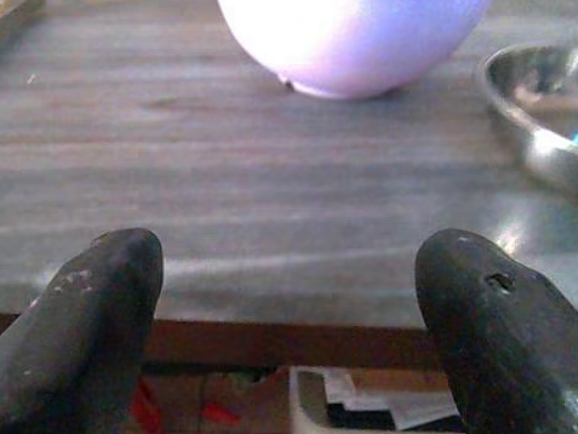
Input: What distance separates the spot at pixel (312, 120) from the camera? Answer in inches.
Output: 8.4 in
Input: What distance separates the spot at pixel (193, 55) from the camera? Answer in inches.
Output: 10.3 in
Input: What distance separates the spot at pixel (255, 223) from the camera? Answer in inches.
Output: 6.2 in
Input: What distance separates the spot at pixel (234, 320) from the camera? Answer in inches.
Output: 5.3 in
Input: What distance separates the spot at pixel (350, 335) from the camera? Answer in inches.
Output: 5.8 in
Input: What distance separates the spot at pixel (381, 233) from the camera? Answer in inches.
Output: 6.3 in
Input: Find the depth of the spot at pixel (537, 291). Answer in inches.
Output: 2.9 in
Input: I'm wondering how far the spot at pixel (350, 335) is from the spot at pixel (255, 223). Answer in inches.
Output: 1.8 in
